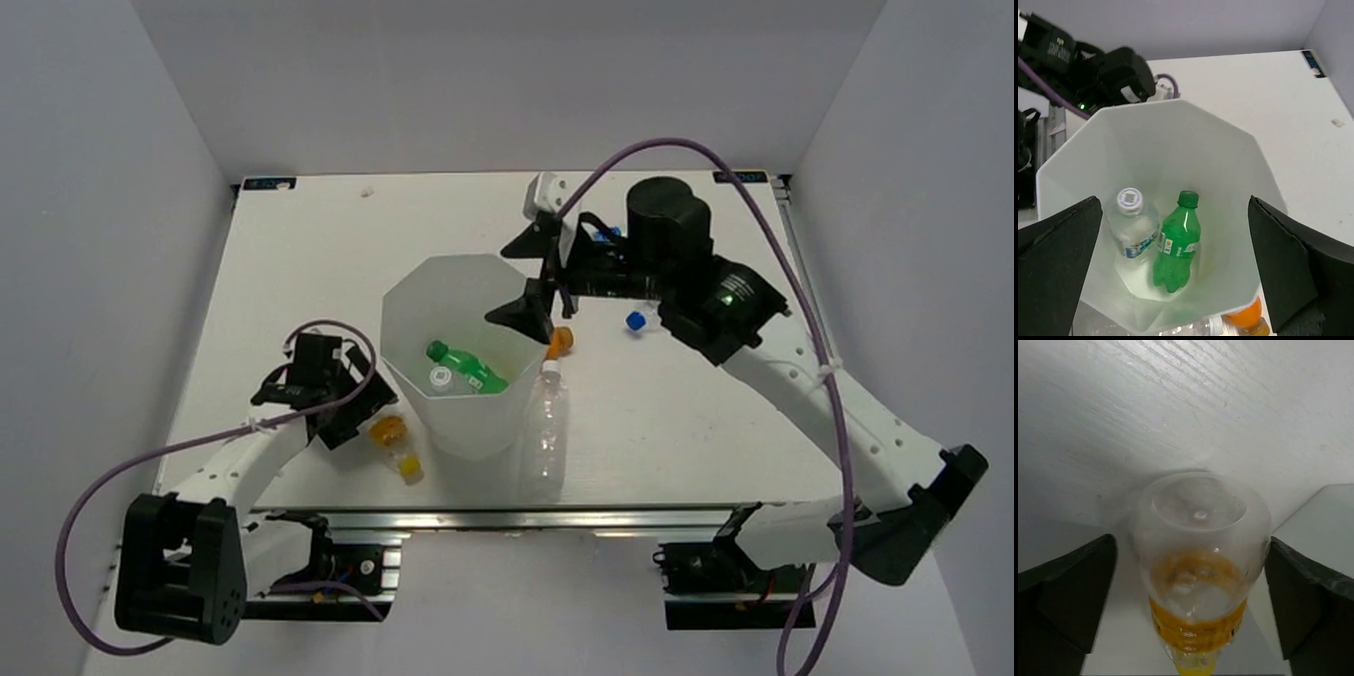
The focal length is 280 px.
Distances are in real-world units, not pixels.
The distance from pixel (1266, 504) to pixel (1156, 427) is 3.6 inches.
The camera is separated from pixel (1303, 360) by 5.7 inches.
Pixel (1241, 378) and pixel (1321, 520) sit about 4.1 inches from each other.
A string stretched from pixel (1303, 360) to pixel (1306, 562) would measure 4.4 inches.
